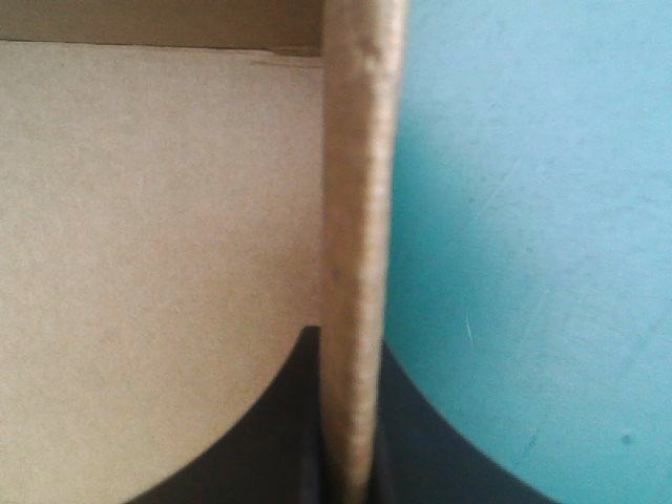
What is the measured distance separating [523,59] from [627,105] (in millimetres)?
44

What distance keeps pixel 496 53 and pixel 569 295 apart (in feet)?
0.341

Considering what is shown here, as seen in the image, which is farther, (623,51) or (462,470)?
(623,51)

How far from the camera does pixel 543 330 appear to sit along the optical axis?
0.219 meters

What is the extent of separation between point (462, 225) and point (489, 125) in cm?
4.3

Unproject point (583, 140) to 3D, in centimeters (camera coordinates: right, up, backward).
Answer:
(9.9, 3.5, -20.9)

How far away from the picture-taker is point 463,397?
228 millimetres

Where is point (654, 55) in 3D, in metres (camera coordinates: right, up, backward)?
(0.123, 0.066, -0.201)

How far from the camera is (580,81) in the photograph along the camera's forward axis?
0.207 m

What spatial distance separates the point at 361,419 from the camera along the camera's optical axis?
7.7cm

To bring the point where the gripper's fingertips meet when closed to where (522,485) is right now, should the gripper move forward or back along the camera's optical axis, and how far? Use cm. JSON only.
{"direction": "back", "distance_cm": 5.8}

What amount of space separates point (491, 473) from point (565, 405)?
17.6 centimetres

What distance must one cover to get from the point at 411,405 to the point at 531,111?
163 mm

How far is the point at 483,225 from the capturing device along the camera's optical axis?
221 millimetres

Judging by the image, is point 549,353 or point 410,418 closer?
point 410,418

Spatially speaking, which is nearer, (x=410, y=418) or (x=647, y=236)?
(x=410, y=418)

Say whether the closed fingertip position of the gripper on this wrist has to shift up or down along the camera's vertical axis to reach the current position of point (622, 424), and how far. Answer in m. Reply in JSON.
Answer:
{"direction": "down", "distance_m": 0.049}

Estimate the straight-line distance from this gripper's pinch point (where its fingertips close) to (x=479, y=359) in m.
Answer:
0.122

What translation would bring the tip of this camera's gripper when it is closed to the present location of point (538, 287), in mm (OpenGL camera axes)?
(84, 7, -96)

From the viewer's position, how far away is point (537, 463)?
223 mm

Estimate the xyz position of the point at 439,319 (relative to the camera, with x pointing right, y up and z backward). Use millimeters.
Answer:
(46, -40, -228)

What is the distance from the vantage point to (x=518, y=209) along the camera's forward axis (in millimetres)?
217

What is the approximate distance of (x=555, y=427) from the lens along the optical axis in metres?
0.221

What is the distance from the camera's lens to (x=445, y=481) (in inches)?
2.51

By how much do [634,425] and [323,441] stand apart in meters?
0.189
